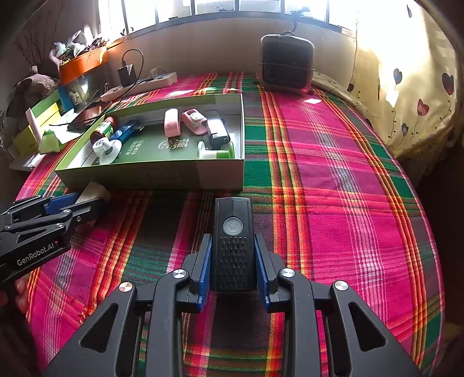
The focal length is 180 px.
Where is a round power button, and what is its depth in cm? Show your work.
Position in the image: (233, 226)
Opposite edges: (223, 226), (243, 226)
Apparent span = 243 - 223 = 20 px
Actual span ≈ 1.3 cm
Depth = focal length · actual span / apparent span = 180 · 1.3 / 20 = 11.7 cm
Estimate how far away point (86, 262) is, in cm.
11.3
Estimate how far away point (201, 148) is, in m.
0.15
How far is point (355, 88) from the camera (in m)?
0.38
